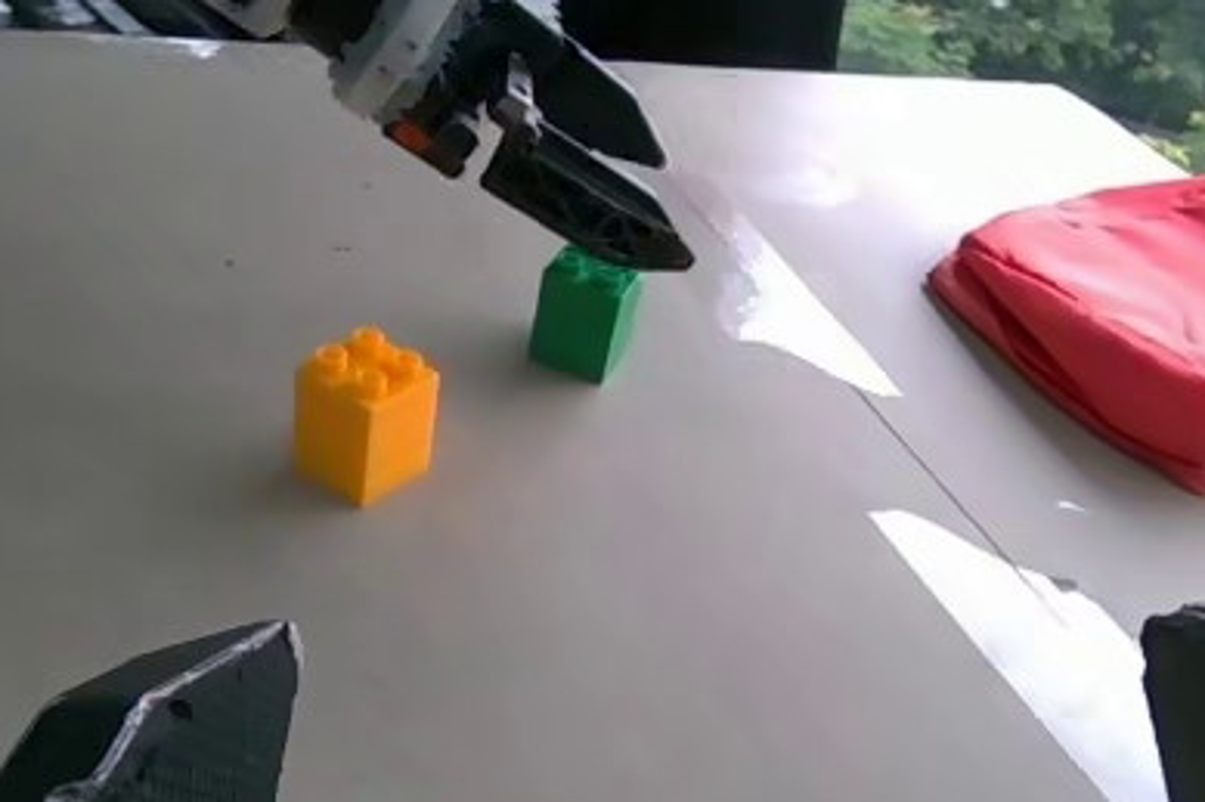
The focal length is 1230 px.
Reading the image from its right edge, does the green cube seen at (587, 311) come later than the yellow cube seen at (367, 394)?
No

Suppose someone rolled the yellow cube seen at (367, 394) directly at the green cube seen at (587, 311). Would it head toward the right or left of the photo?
Right

